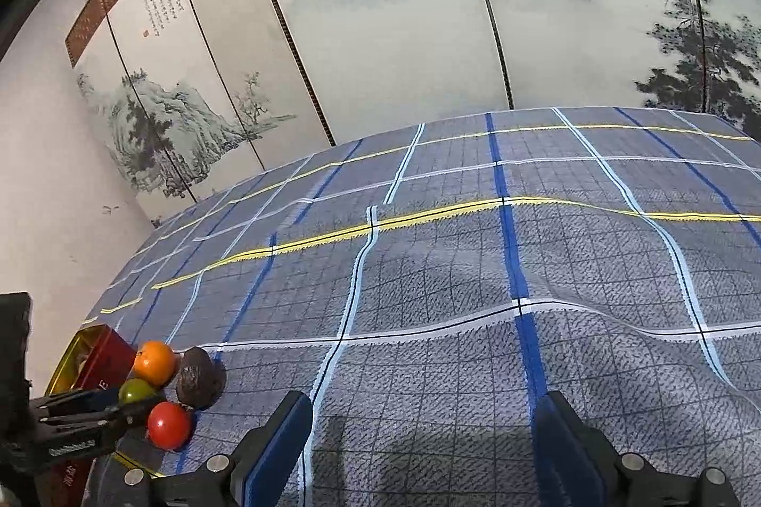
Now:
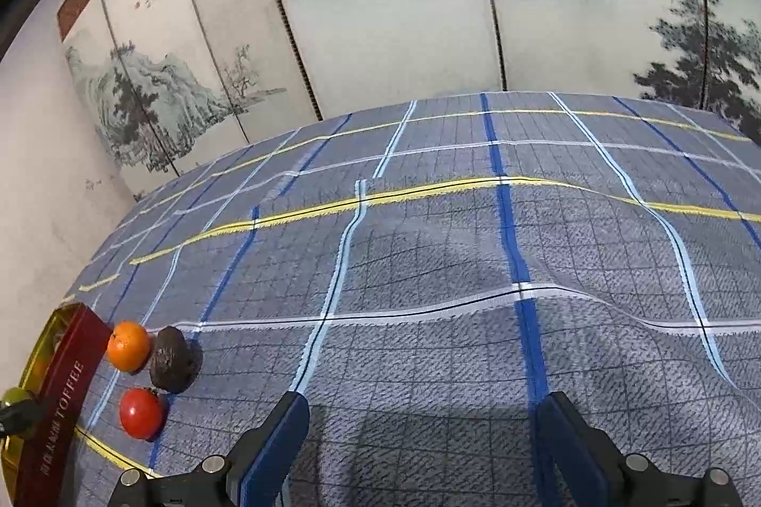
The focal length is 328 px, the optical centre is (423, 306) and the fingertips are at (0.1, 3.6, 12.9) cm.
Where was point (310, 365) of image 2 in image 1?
[326, 378]
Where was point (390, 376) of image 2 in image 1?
[401, 389]
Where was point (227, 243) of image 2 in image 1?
[246, 269]
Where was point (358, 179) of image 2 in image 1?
[369, 205]
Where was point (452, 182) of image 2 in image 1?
[458, 205]
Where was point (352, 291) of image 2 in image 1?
[366, 312]
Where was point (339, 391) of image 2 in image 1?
[353, 401]
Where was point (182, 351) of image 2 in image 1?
[207, 370]
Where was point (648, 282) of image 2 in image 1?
[647, 292]
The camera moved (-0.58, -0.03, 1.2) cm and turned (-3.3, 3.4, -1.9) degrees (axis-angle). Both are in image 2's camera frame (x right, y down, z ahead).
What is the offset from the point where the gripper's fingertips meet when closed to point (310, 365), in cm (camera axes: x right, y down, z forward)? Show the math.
Match in image 1: (326, 378)
Lens distortion: small
Corrected for the turn = (326, 378) rotated by (3.3, -3.4, 1.9) degrees = (304, 356)
Shift in y = 356 - 365 = -9 px, too small to triangulate
Estimated depth ≈ 15.2 cm
Right of the camera ≈ -5.5 cm
Down from the camera ≈ 2.9 cm
Offset = (right, down, depth) - fingertips = (-5.5, 2.9, 15.2) - (0.1, 3.6, 12.9) = (-5.6, -0.7, 2.3) cm
Is that point where the fingertips would close? no
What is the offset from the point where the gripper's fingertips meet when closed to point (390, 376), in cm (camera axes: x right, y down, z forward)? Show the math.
Match in image 1: (401, 389)
Lens distortion: too large to triangulate
Estimated depth ≈ 14.0 cm
Right of the camera = (x - centre x) * depth / focal length = (390 - 423) * 14.0 / 328 = -1.4 cm
Down from the camera = (y - centre y) * depth / focal length = (376 - 306) * 14.0 / 328 = 3.0 cm
Offset = (right, down, depth) - fingertips = (-1.4, 3.0, 14.0) - (0.1, 3.6, 12.9) = (-1.5, -0.6, 1.1) cm
Is that point where the fingertips would close? maybe
